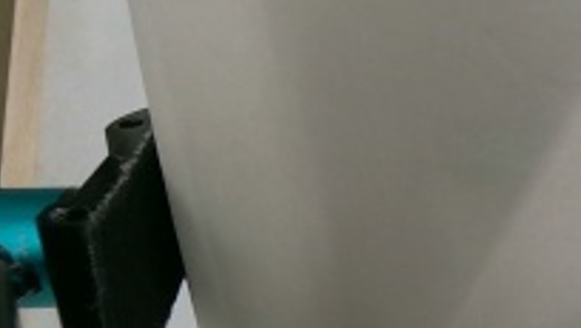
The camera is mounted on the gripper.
1. If I'm looking through this camera, how far away is pixel (x=21, y=67)? Answer in m. Format: JSON
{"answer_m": 0.224}
2. If I'm looking through this camera, how far away is pixel (x=565, y=121)? Answer in m. Format: JSON
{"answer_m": 0.055}
3. If I'm looking through this camera, how far away is pixel (x=502, y=138)? Answer in m. Format: JSON
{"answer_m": 0.056}
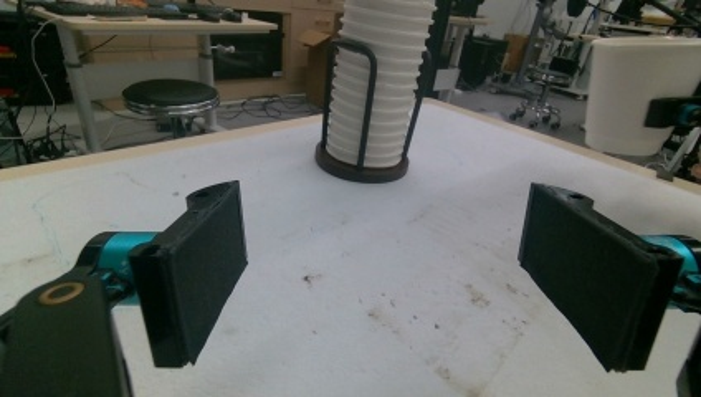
4. If I'm looking through this camera, how far away is pixel (x=574, y=23)? Answer in m. Format: JSON
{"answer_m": 3.746}
5. If I'm looking through this camera, how far away is pixel (x=620, y=346)? Answer in m. Format: JSON
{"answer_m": 0.069}
6. If I'm looking through this camera, how far away is pixel (x=400, y=320)? Answer in m. Format: JSON
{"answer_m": 0.222}
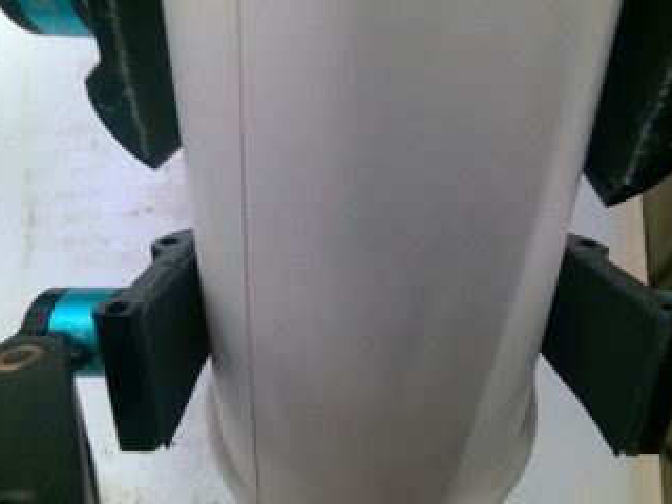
7. If I'm looking through this camera, how far away is pixel (x=631, y=72)? Answer in m. Format: JSON
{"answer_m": 0.061}
8. If I'm looking through this camera, how far away is pixel (x=162, y=158)? Answer in m. Format: JSON
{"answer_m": 0.074}
9. If I'm looking through this camera, how far away is pixel (x=223, y=406)? Answer in m. Format: JSON
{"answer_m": 0.081}
